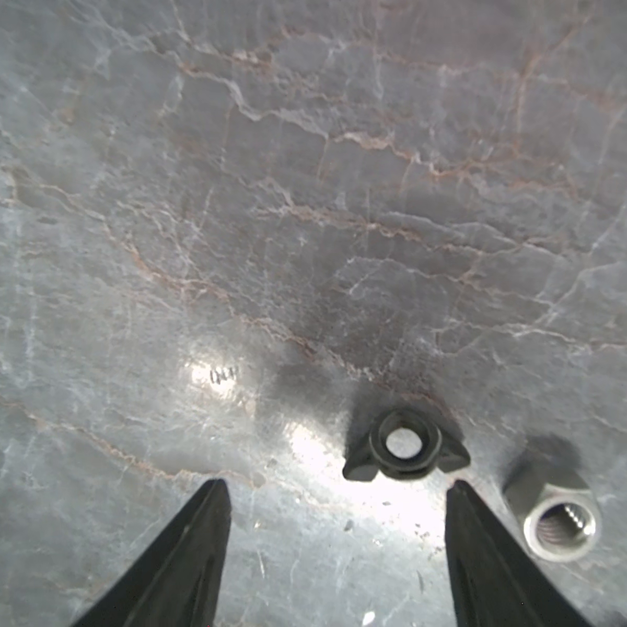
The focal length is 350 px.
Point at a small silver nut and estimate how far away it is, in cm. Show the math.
Location: (551, 499)
Opposite edges: (521, 528), (593, 493)
Size in the image = √((593 − 521)² + (528 − 493)²) = 80 px
True size ≈ 2.3 cm
Distance = focal length × true size ÷ size in the image = 350 × 2.3 ÷ 80 = 10.1 cm
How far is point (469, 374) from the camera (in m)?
0.111
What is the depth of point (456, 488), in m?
0.091
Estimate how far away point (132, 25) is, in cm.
9.6
